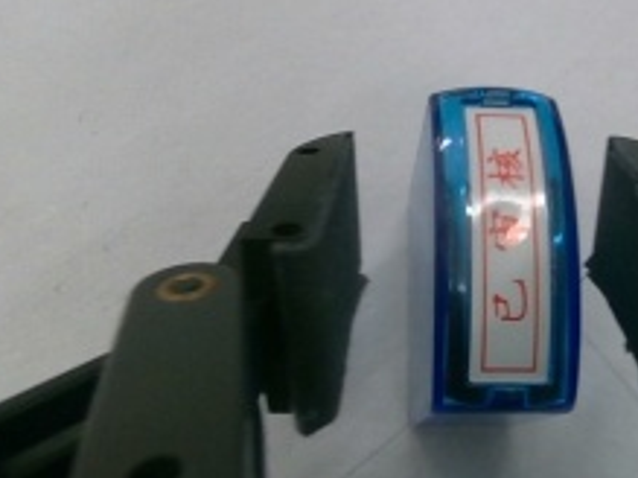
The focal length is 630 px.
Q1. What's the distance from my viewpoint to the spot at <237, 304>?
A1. 7.6 centimetres or so.

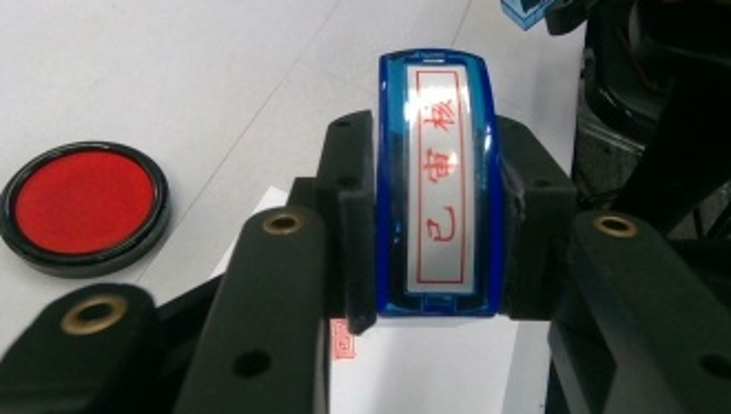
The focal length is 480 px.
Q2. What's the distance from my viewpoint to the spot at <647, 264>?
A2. 6.7 centimetres or so.

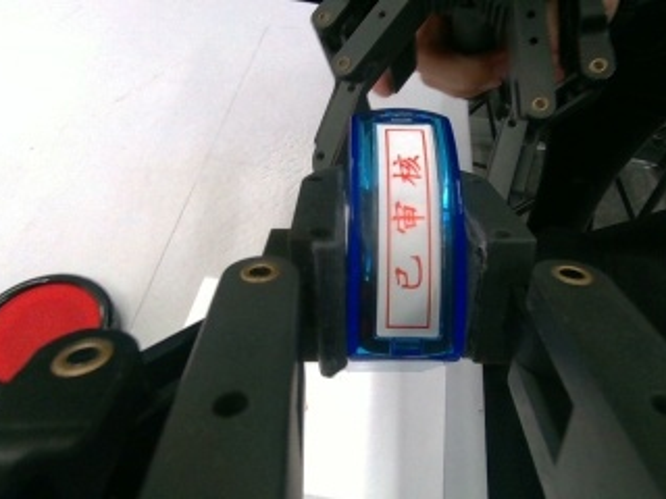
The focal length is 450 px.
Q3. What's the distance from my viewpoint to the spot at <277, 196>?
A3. 31.8 centimetres or so.

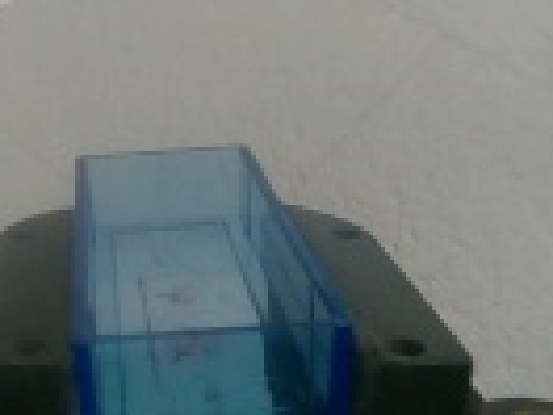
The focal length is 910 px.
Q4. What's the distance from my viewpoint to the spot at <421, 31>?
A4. 23.9 centimetres or so.

